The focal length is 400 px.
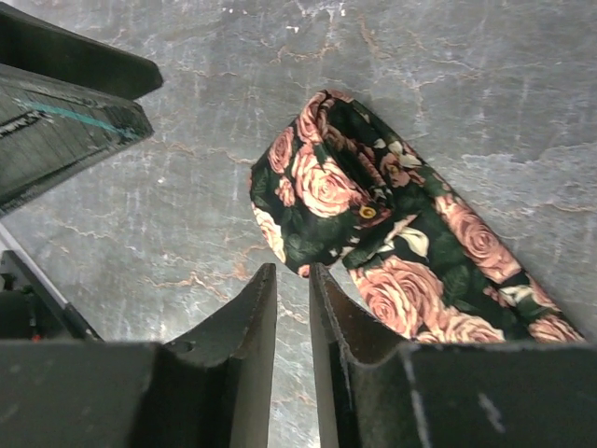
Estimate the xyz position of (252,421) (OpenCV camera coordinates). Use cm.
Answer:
(-0.8, 3.6, 7.2)

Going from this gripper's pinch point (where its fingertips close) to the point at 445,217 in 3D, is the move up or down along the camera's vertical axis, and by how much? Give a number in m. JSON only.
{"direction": "up", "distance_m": 0.020}

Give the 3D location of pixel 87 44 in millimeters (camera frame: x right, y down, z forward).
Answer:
(-101, -86, 191)

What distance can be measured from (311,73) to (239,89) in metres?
0.057

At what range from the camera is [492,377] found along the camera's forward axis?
32 mm

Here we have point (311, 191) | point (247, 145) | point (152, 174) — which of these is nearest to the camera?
point (311, 191)

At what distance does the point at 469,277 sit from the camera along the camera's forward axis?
17.4cm

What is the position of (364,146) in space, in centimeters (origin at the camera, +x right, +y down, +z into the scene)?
(3.3, -3.9, 20.4)

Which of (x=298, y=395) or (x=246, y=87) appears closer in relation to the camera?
(x=298, y=395)

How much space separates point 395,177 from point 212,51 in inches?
6.61

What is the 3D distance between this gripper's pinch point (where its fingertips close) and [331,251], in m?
0.034

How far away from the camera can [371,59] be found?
209 mm

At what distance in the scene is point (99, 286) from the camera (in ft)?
1.189

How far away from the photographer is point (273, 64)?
0.246m

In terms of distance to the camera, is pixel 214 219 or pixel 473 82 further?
pixel 214 219

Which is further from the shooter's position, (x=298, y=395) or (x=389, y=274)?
(x=298, y=395)

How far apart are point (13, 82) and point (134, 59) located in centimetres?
8.1

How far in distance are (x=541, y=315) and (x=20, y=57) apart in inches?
10.07

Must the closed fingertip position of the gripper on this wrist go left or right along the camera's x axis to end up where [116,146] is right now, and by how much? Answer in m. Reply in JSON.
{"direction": "left", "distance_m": 0.066}

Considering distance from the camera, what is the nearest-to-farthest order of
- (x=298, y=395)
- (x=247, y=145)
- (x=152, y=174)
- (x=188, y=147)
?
(x=298, y=395) → (x=247, y=145) → (x=188, y=147) → (x=152, y=174)

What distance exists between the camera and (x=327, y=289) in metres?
0.111

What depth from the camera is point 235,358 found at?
63 millimetres

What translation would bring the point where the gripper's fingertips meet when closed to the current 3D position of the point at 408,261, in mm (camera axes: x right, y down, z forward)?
(53, 0, 36)

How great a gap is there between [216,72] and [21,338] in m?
0.332

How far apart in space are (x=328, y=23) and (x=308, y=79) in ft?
0.104

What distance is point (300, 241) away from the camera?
7.04 inches

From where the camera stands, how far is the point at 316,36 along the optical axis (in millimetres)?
229
